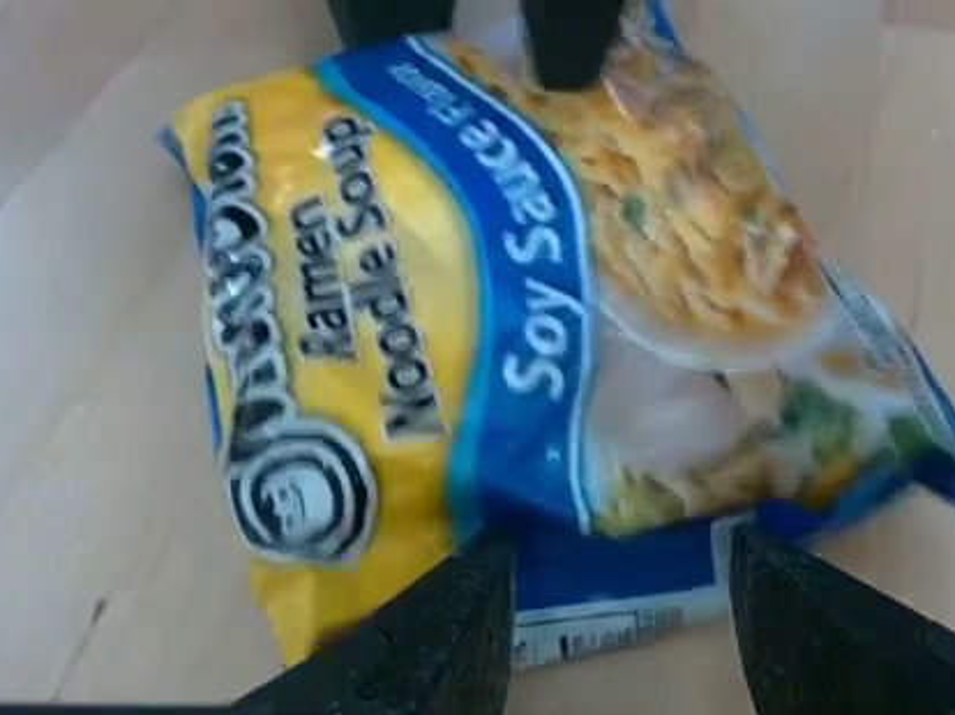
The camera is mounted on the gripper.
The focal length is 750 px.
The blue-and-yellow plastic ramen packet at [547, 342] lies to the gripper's left.
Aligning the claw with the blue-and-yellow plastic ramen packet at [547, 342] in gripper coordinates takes 1.1cm left and 2.9cm up.
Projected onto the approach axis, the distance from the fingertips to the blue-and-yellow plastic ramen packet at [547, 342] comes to 1.0cm.
